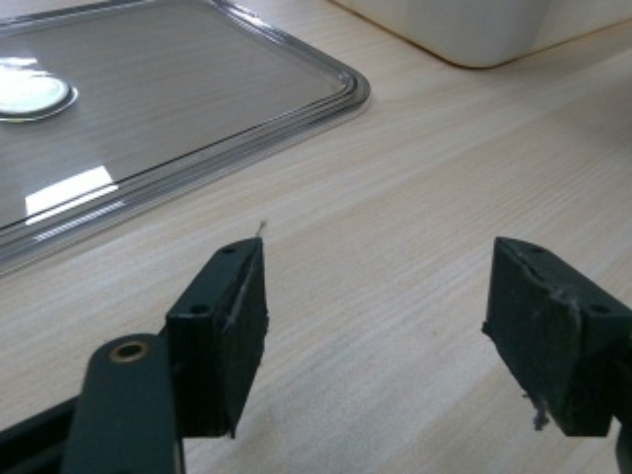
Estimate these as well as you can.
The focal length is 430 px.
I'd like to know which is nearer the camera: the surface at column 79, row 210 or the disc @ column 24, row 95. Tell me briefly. The surface at column 79, row 210 is in front.
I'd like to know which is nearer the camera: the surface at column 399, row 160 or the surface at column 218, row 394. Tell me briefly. The surface at column 218, row 394 is in front.
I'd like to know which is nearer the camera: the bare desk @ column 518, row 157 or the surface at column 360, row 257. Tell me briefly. The surface at column 360, row 257 is in front.
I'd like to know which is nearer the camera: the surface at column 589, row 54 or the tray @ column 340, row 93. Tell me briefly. The tray @ column 340, row 93 is in front.
